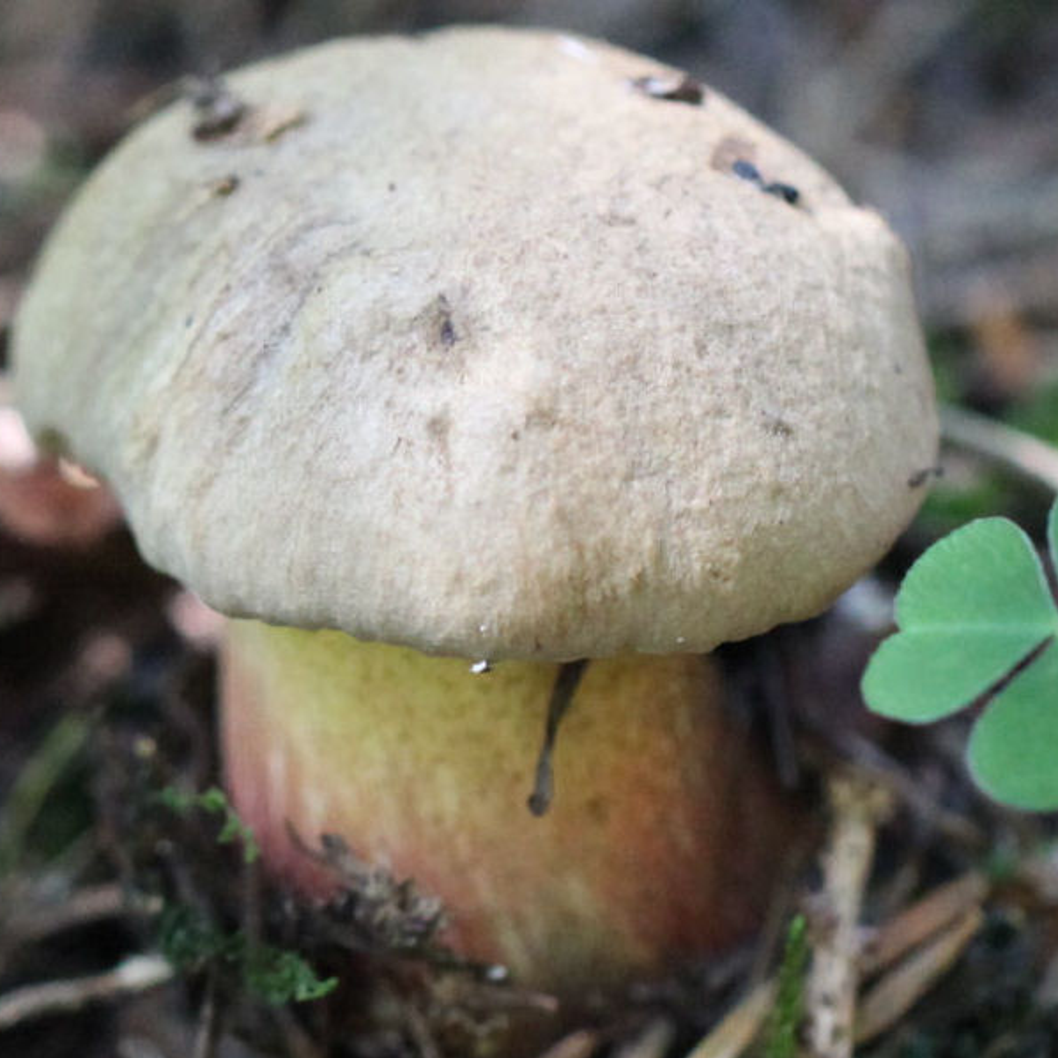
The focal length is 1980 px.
- Tell me the distance from the viewpoint to the twig at [913, 977]. [cm]
- The range from the camera to the twig at [913, 977] is 18.0 centimeters.
- How far does the camera sit from the point at [416, 494]? [cm]
- The distance between the lens and the point at [416, 494] is 14.3 centimeters.
- Measure the straight-line distance from the twig at [913, 977] to the yellow mushroom stem at [471, 775]. [cm]
- From the twig at [913, 977] to the yellow mushroom stem at [471, 775] it is 4.6 centimeters.
- What's the distance from my viewpoint to the point at [669, 950]? [cm]
- In camera coordinates, the point at [669, 950] has a depth of 17.7 centimeters.
- depth from camera for the mushroom at [489, 460]
[cm]
- From the viewpoint of this photo, the mushroom at [489, 460] is 14.3 centimeters away.
- Quick one: the yellow mushroom stem at [471, 775] or the point at [600, 590], which is farther out from the camera?
- Checking the point at [600, 590] against the yellow mushroom stem at [471, 775], the farther from the camera turns out to be the yellow mushroom stem at [471, 775].
- I'm trying to figure out how much farther back the point at [768, 752] is than the small dark insect at [766, 186]. Any idea? [cm]
- Subtracting the depth of the small dark insect at [766, 186] from that of the point at [768, 752] gives 2.5 centimeters.
